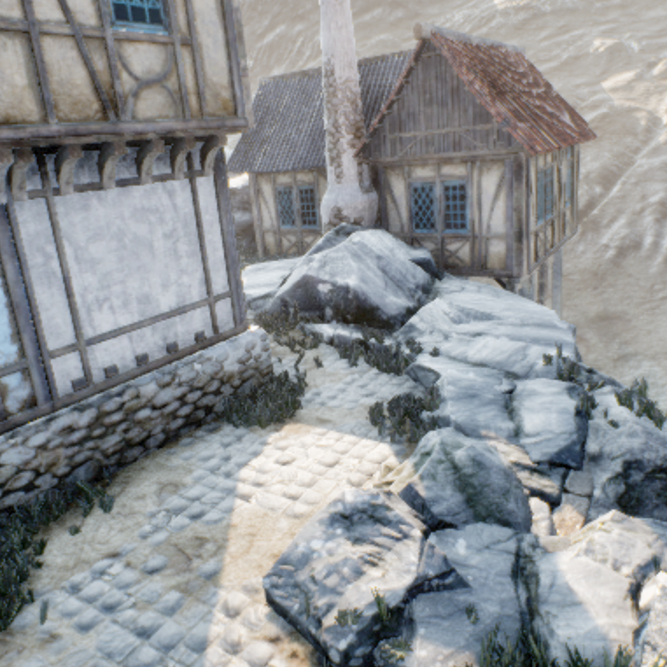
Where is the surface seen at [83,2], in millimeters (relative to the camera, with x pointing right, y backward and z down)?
(-2574, -5469, -3414)

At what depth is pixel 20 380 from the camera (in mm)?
6187

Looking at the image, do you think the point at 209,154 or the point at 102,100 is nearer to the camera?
the point at 102,100

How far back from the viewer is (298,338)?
36.7 ft

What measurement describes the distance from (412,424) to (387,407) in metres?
0.81

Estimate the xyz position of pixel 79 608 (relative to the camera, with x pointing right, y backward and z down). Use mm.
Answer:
(-2210, -5046, 2364)

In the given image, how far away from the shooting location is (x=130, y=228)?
6.93 meters

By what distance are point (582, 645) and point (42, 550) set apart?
4893 millimetres

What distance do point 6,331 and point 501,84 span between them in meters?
13.1

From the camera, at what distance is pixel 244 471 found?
22.4 ft

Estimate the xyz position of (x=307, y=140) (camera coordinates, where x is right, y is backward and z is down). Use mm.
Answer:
(-815, -16905, -6013)

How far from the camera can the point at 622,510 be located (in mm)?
5818

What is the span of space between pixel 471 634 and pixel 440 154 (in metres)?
11.8

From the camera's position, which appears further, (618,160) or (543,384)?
(618,160)

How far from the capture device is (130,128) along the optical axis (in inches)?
238

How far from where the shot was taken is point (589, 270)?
35.3m

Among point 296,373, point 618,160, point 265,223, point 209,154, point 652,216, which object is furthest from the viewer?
point 618,160

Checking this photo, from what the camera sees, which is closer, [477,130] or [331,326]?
[331,326]

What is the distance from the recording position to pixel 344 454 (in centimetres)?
701

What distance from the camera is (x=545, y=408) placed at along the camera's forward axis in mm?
7067

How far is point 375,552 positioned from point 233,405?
4.00 metres

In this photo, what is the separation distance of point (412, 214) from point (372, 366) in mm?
6736

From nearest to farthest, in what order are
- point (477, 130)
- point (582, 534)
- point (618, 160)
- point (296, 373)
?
point (582, 534) → point (296, 373) → point (477, 130) → point (618, 160)
